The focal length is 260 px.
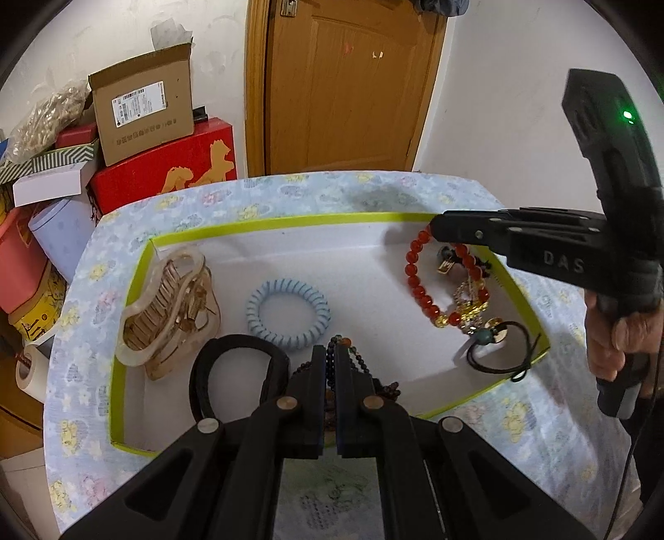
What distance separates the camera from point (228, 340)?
136mm

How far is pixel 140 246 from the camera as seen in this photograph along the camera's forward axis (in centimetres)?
19.9

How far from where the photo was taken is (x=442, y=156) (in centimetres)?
115.7

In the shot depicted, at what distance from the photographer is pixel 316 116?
76.6cm

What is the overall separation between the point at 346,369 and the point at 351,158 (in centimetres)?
108.4

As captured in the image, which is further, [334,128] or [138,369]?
[334,128]

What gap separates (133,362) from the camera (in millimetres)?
98

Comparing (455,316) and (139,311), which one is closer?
(139,311)

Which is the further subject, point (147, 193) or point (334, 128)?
point (334, 128)

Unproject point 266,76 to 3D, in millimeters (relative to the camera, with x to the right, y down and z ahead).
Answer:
(-191, -644, 576)

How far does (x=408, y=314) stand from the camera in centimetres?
17.8

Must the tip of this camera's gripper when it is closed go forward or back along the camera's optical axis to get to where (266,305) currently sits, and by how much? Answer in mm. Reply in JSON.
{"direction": "forward", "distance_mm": 40}

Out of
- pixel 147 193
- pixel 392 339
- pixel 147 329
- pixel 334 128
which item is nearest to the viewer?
pixel 147 329

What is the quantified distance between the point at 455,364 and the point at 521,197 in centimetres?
111.6

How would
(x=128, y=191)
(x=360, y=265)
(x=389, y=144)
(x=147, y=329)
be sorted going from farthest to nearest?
(x=389, y=144) → (x=128, y=191) → (x=360, y=265) → (x=147, y=329)

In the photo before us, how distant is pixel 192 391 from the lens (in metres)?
0.11

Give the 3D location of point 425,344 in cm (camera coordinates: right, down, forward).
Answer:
(6.7, 4.0, 16.3)

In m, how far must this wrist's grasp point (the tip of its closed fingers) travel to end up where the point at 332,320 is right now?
0.04

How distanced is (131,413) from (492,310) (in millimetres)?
266

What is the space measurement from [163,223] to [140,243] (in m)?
0.04

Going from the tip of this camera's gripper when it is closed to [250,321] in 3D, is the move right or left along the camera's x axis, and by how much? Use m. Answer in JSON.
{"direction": "left", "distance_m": 0.049}

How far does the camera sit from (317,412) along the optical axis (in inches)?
2.86

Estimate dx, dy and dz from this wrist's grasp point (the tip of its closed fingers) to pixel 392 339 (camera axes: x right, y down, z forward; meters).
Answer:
(0.043, 0.001, 0.033)

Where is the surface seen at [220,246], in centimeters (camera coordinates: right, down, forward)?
(-8.3, -3.0, 18.3)

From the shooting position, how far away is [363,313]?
0.17 meters

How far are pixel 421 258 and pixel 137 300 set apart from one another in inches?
8.73

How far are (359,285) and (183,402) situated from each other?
5.70 inches
